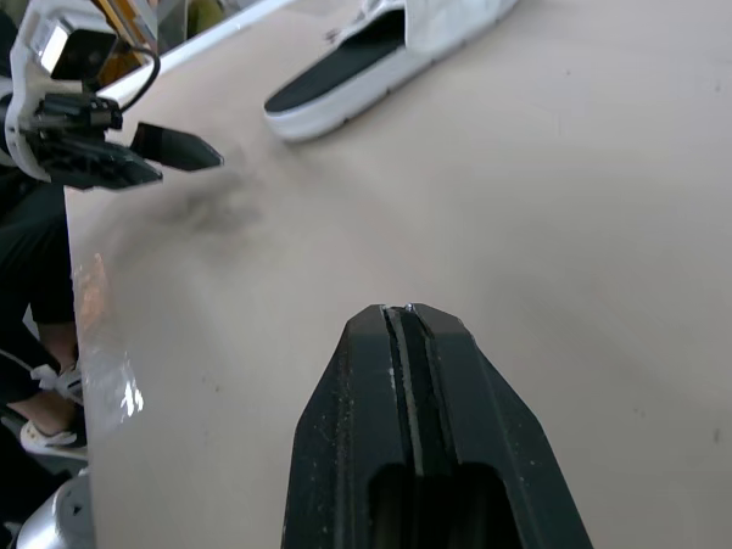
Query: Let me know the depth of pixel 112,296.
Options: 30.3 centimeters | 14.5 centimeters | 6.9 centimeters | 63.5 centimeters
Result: 30.3 centimeters
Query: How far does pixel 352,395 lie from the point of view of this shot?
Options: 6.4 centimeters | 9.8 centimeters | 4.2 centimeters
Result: 6.4 centimeters
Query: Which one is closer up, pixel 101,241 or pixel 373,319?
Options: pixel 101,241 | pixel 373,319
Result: pixel 373,319
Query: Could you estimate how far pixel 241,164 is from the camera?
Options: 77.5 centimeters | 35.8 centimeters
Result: 35.8 centimeters
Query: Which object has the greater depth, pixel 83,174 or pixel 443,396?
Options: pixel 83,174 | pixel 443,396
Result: pixel 83,174
